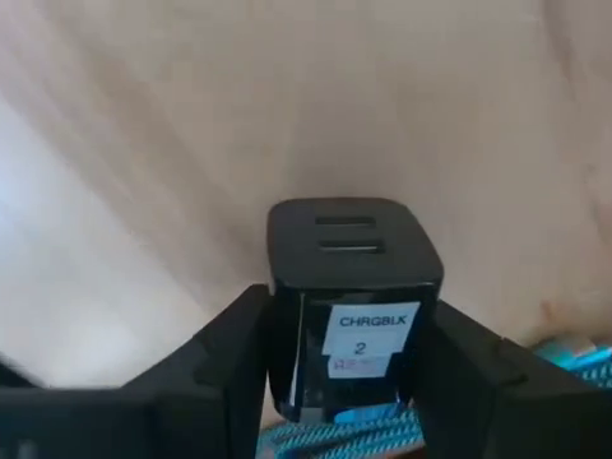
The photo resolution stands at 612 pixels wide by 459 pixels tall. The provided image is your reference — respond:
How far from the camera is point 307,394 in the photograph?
84 mm

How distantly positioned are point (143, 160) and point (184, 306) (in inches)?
1.82

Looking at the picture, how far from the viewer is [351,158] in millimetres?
97

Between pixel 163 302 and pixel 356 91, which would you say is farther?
pixel 163 302

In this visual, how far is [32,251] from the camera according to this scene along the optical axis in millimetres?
105

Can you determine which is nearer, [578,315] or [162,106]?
[162,106]

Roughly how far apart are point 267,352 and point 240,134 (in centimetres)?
4.7

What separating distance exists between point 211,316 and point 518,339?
0.099 meters

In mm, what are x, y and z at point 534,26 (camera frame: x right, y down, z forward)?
(46, -41, 84)

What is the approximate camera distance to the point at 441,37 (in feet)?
0.276

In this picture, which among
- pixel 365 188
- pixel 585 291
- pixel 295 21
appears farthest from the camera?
pixel 585 291

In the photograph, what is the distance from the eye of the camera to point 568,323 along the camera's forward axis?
5.28 inches

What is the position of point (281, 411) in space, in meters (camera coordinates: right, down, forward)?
(-0.005, 0.039, 0.088)

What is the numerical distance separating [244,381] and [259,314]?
2.0 centimetres

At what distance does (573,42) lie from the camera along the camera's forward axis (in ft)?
0.285

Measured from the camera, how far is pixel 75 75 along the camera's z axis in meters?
0.083

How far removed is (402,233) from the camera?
0.276 ft

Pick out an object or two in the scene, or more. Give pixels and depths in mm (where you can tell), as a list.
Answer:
- teal braided cable [607,364]
- small black charger cube [355,276]: 73 mm
